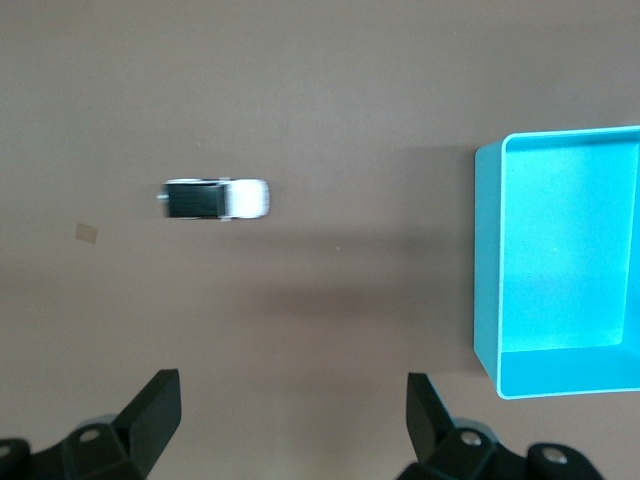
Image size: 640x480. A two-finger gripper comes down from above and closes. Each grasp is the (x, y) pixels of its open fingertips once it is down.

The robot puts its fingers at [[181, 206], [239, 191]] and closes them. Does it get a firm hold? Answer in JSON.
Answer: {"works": false, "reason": "too_narrow"}

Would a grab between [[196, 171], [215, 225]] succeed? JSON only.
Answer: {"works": true}

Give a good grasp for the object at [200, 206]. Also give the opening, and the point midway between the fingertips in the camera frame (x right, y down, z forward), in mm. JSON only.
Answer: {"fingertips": [[217, 173], [217, 223]], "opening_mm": 68, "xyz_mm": [-142, -58, 524]}

